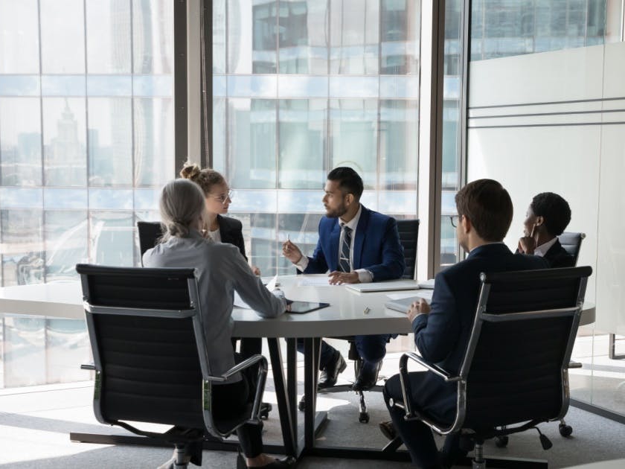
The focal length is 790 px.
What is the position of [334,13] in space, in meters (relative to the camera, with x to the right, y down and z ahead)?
(0.15, -1.52, 5.44)

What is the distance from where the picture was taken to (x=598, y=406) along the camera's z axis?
462 centimetres

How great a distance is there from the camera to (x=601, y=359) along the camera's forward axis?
462 cm

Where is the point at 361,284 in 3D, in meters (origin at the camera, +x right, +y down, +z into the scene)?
(0.25, 0.25, 3.91)

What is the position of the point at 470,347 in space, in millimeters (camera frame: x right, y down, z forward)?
(520, 371, 2574)

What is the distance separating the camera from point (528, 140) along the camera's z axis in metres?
5.16

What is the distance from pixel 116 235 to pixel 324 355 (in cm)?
168

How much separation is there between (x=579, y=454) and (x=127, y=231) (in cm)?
312

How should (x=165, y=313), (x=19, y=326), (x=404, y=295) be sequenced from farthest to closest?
(x=19, y=326), (x=404, y=295), (x=165, y=313)

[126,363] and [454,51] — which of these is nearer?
[126,363]

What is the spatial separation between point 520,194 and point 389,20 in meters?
1.54

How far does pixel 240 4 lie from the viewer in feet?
17.3

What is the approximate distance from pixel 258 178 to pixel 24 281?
1.66 m

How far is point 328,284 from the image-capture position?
3.99 m

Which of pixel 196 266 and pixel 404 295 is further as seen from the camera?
pixel 404 295

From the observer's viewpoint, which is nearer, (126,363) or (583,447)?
(126,363)

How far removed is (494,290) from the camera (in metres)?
2.51

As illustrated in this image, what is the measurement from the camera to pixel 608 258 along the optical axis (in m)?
4.56

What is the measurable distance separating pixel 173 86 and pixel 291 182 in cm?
103

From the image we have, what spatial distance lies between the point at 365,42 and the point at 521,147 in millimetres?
1316

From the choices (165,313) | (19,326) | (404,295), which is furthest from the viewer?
(19,326)

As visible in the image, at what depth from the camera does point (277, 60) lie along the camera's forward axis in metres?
5.41

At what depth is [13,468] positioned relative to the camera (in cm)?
369
